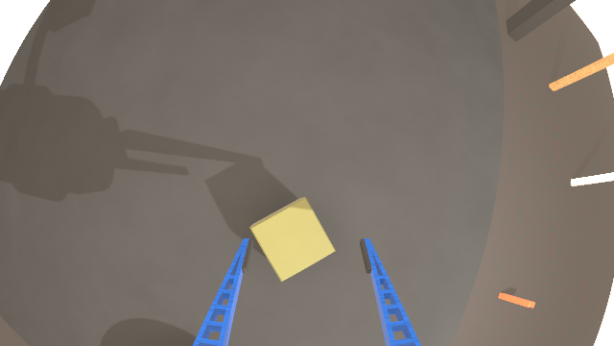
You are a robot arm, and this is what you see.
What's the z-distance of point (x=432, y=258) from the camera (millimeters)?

215 mm

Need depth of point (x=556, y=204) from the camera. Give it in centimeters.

134.2 cm

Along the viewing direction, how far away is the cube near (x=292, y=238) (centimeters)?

16.1 cm

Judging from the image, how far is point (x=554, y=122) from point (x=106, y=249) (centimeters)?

260.2 cm

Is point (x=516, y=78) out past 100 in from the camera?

no

